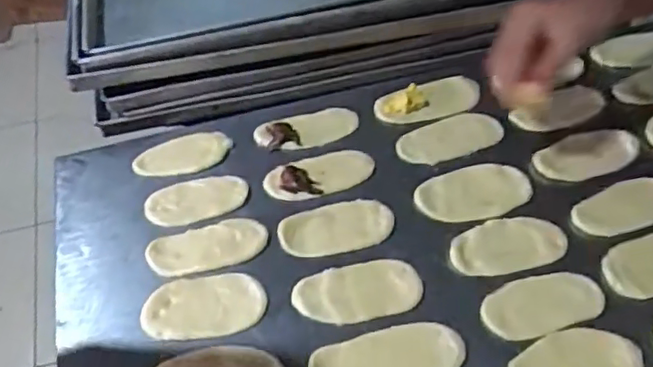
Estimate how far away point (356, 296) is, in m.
0.568
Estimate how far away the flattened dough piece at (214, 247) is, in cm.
61.4
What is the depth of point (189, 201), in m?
0.645
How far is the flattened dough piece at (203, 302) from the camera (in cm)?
57.4
